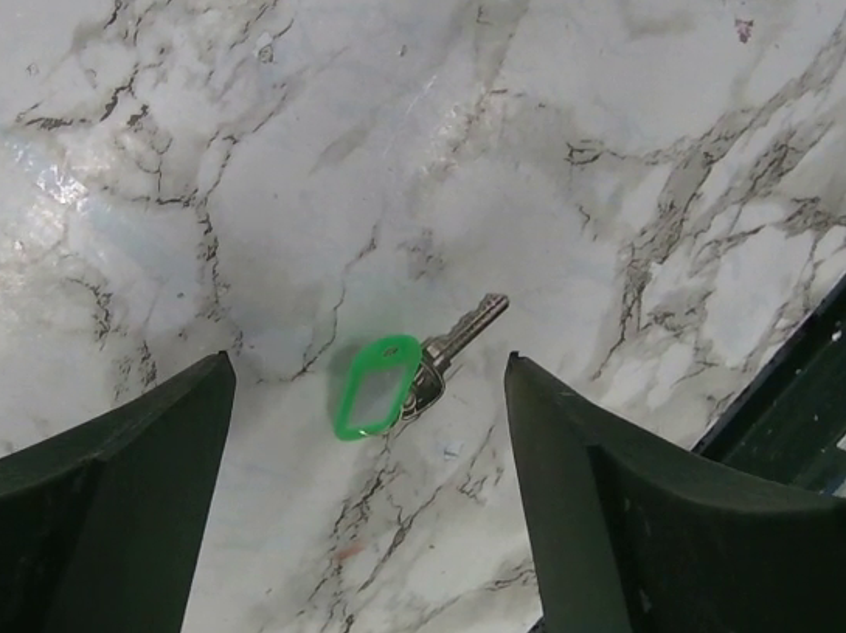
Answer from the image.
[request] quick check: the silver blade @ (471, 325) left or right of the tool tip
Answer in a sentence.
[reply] The silver blade @ (471, 325) lies to the gripper's right.
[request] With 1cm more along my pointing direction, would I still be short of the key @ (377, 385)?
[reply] yep
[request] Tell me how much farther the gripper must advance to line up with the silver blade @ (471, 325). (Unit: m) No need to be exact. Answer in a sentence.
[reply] Projected onto the approach axis, the distance from the fingertips to the silver blade @ (471, 325) comes to 0.04m.
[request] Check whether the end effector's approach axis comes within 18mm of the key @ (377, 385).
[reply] nope
